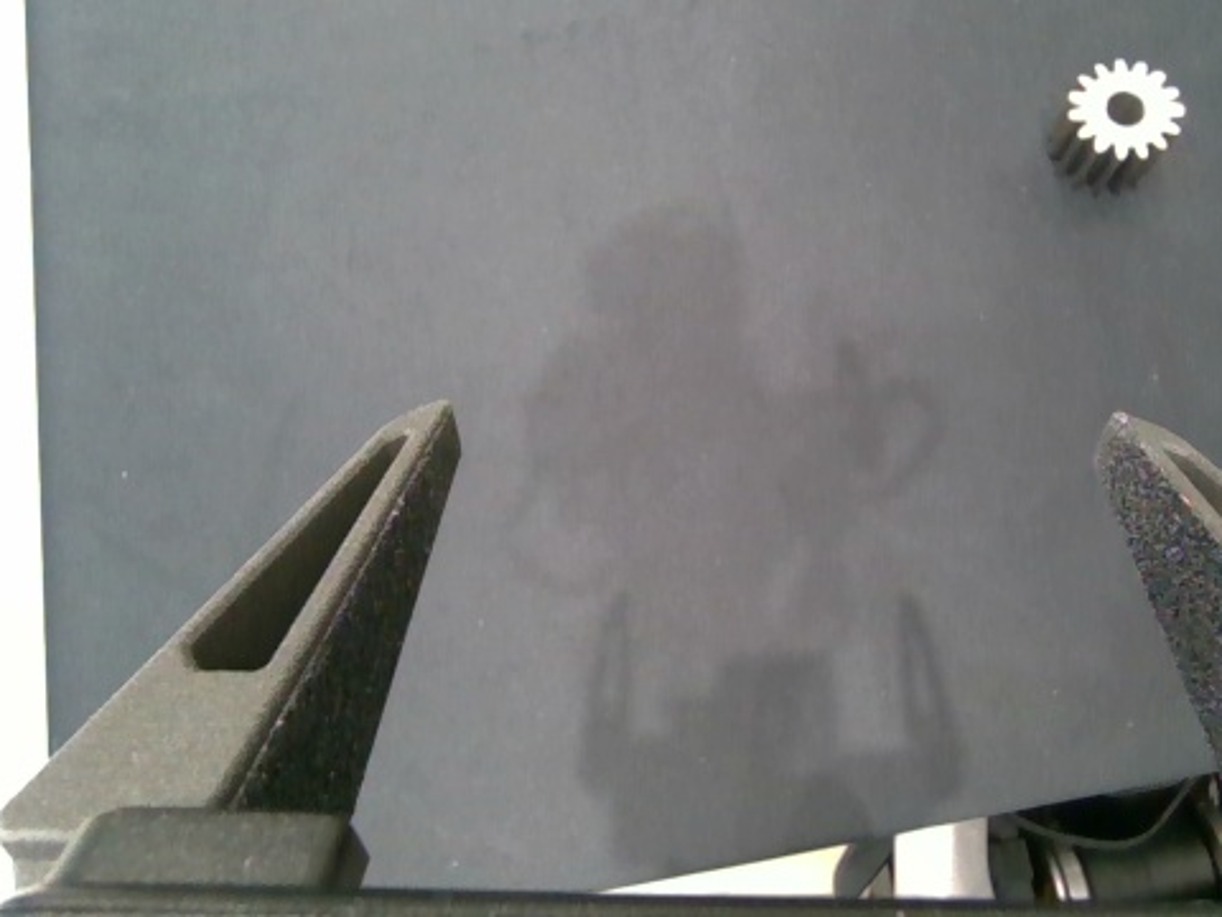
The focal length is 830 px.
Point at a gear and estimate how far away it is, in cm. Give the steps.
Pixel: (1121, 123)
Endpoints: (1074, 90), (1154, 157)
Size in pixels = √((1154 - 1074)² + (157 - 90)²) = 104 px
Real size ≈ 3.9 cm
Depth = focal length × real size / size in pixels = 830 × 3.9 / 104 = 31.1 cm
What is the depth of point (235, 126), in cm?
35.6
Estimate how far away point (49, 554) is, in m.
0.323
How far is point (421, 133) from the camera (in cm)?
35.2
